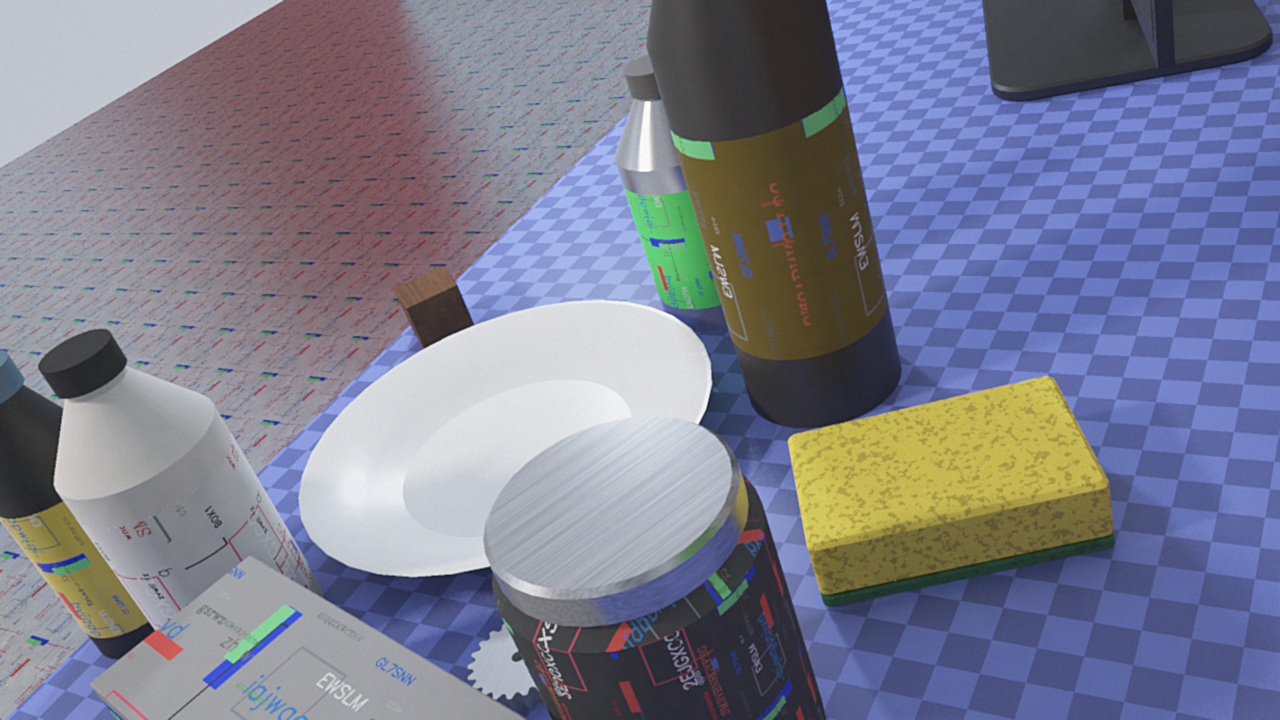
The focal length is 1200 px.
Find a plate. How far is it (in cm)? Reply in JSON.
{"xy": [484, 424], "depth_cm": 63.7}
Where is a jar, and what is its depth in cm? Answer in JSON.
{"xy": [647, 580], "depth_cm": 33.1}
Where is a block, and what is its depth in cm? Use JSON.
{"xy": [434, 307], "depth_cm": 71.8}
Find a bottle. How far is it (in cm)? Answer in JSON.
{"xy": [158, 480], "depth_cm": 47.6}
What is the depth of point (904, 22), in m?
0.958
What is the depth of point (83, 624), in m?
0.557
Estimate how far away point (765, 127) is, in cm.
47.8
